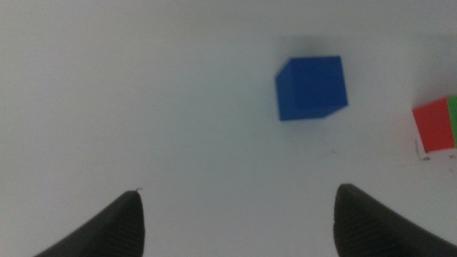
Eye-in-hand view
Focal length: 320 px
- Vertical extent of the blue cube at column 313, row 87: 52 mm
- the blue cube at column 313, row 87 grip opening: 69 mm
